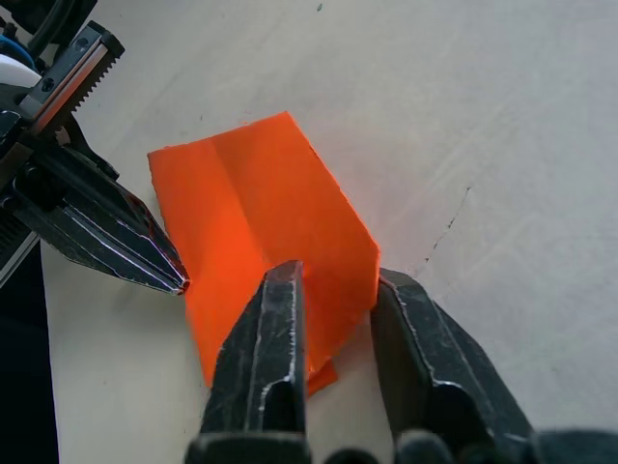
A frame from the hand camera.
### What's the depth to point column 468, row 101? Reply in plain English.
Around 121 mm.

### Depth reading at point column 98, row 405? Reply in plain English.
Somewhere near 174 mm.

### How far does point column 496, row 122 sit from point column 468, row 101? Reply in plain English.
It comes to 13 mm.

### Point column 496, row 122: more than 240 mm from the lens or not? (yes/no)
no

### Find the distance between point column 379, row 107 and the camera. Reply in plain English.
Roughly 142 mm from the viewpoint.

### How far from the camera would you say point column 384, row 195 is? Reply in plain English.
Looks like 126 mm.

